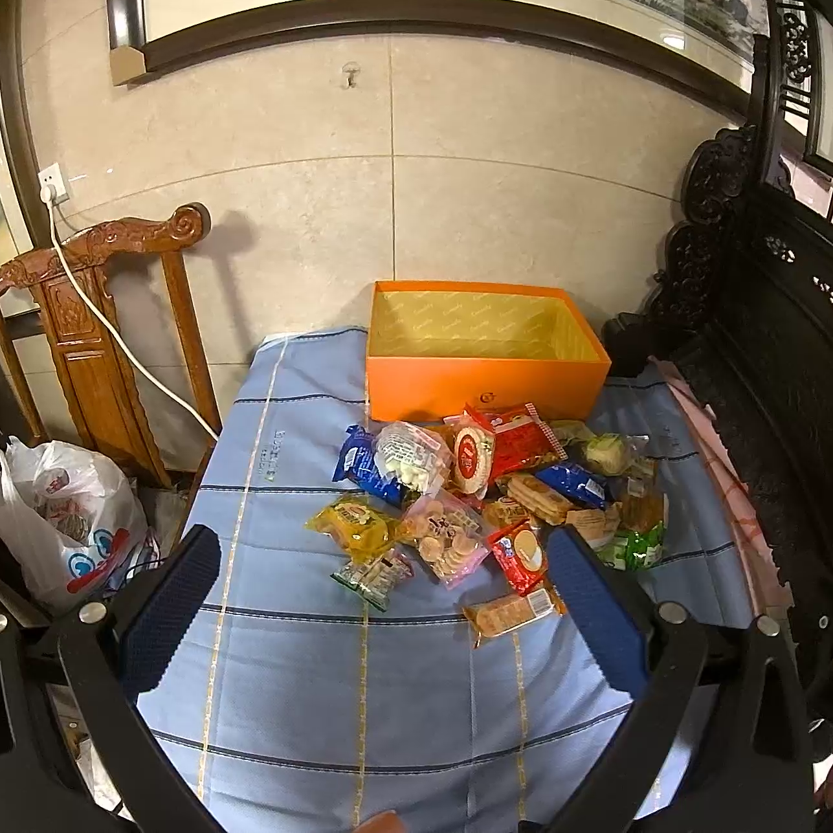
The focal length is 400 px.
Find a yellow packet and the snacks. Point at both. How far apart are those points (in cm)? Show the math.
Yellow packet: pixel (353, 522), depth ≈ 41.0 cm
Snacks: pixel (479, 502), depth ≈ 43.6 cm
Offset in the image plane ≈ 14.0 cm
Depth offset = 43.6 − 41.0 = 2.6 cm
Distance = √(offset in the image plane² + depth offset²) = √(14.0² + 2.6²) = 14.2 cm
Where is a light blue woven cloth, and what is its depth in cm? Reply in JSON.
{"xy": [323, 690], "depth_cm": 32.5}
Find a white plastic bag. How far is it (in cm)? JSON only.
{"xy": [59, 509], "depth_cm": 57.0}
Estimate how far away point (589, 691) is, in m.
0.300
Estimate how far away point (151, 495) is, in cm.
74.9
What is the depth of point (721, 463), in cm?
47.9
